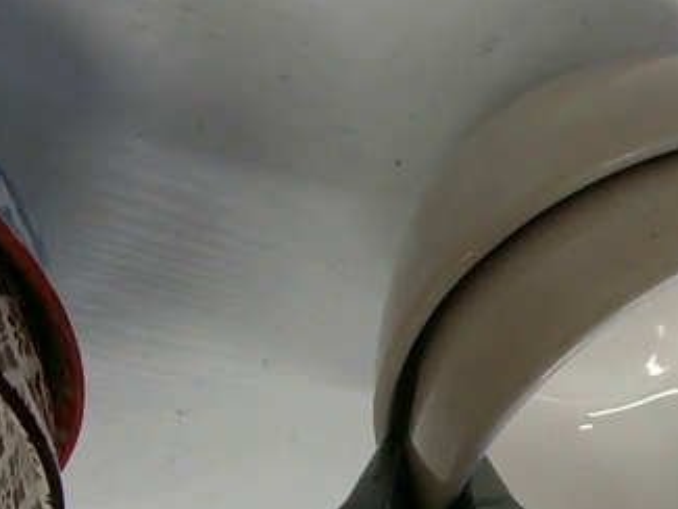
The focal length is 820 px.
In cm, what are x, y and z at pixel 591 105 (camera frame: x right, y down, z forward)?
(4.4, -2.6, 14.1)

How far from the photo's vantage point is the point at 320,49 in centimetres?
16.4

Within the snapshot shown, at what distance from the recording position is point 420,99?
0.567 feet

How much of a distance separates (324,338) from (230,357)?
0.024 meters

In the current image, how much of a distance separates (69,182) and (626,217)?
0.378 feet

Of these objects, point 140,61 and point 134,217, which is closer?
point 140,61

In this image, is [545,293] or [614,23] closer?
[545,293]

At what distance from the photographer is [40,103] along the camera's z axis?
165 mm

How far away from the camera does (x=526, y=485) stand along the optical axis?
17.1cm

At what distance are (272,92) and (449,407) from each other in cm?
8.1

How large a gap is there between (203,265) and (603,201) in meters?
0.104

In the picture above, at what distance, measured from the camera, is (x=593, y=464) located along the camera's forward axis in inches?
7.11

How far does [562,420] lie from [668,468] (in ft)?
0.090

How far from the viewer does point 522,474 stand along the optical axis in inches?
6.75

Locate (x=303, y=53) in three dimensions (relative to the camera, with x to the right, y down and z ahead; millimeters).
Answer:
(-6, -38, 164)

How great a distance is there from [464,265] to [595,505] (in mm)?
82

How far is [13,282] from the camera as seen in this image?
127 millimetres

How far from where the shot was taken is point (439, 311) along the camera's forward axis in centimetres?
13.1

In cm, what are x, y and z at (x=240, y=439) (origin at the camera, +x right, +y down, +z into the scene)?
(-2.7, 5.2, 23.3)

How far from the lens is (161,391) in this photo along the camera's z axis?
0.713 ft

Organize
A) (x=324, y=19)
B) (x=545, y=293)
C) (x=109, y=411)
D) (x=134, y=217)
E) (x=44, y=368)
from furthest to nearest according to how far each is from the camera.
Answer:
(x=109, y=411)
(x=134, y=217)
(x=324, y=19)
(x=44, y=368)
(x=545, y=293)

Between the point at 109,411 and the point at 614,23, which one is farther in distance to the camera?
the point at 109,411

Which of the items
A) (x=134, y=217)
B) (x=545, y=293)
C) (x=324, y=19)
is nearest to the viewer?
(x=545, y=293)
